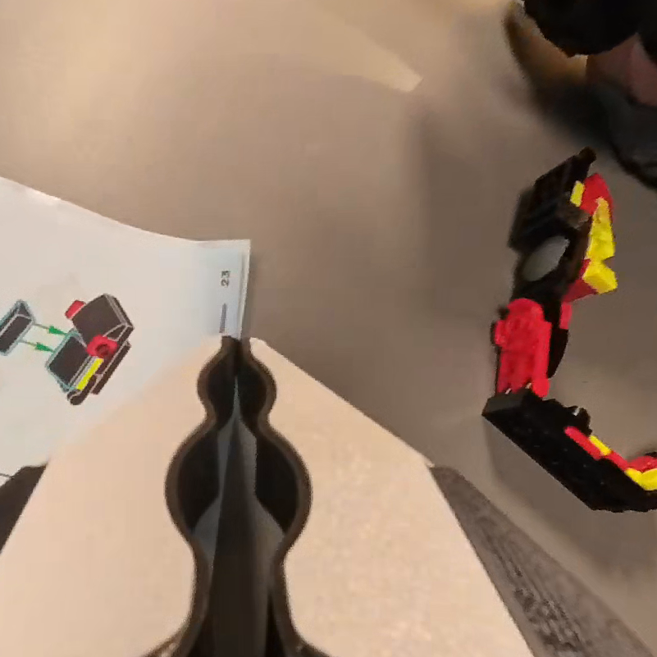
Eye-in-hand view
> How distant is the surface at column 152, row 166 from the half-built model at column 524, row 344?
[a] 244 mm
[b] 520 mm
[c] 53 mm
[d] 114 mm
d
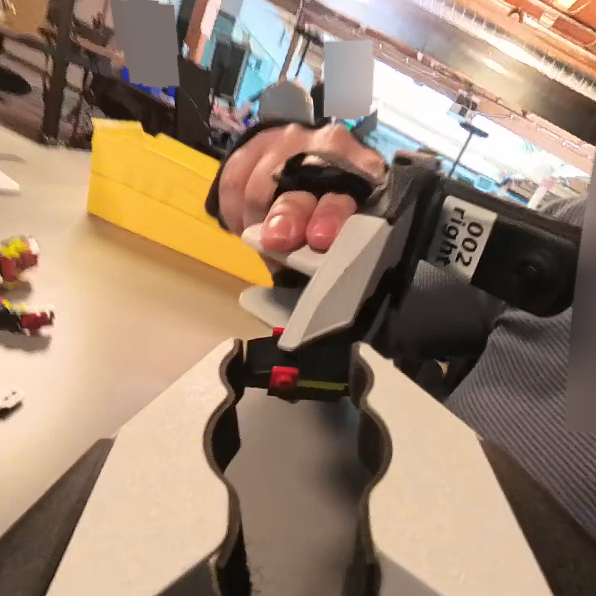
> How distant is the yellow parts bin at column 159, row 195 from the small black lego assembly at column 299, row 370?
[a] 346 mm
[b] 512 mm
[c] 158 mm
[d] 233 mm
b
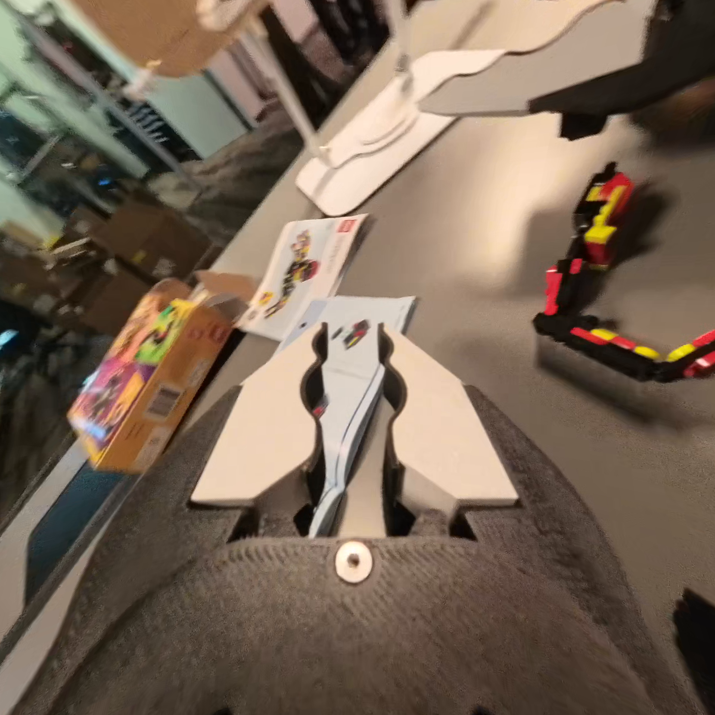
> How distant is the open instruction booklet at column 356, row 371 from the opened orange lego box at column 154, row 367?
[a] 123 mm
[b] 191 mm
b
